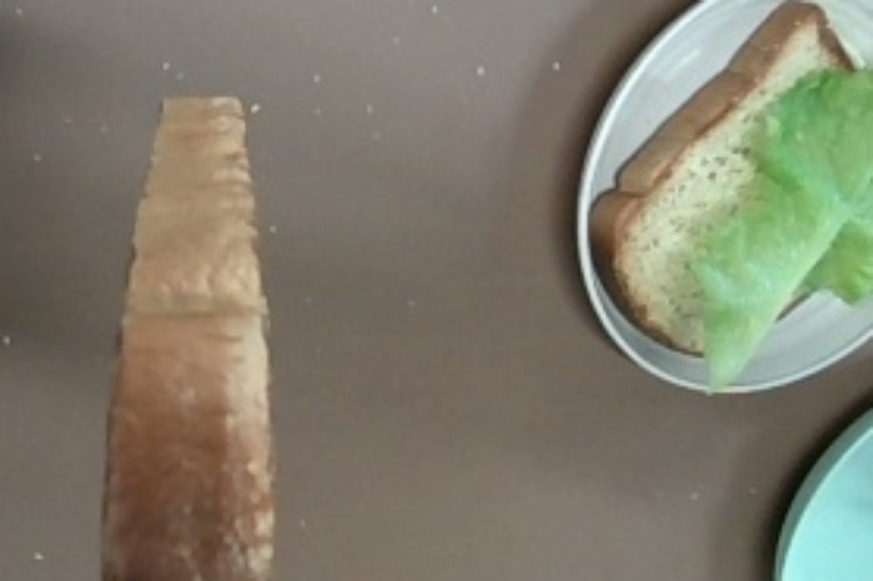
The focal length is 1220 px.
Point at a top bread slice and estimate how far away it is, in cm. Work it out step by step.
Position in the image: (686, 180)
Endpoints: (628, 314), (795, 1)
Size in the image = √((795 − 628)² + (314 − 1)²) = 355 px
True size ≈ 14.8 cm
Depth = focal length × true size ÷ size in the image = 1220 × 14.8 ÷ 355 = 50.9 cm
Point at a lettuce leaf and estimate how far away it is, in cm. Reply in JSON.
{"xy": [855, 158], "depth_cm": 49.8}
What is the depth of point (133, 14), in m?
0.447
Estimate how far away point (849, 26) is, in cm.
51.8
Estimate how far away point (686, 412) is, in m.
0.582
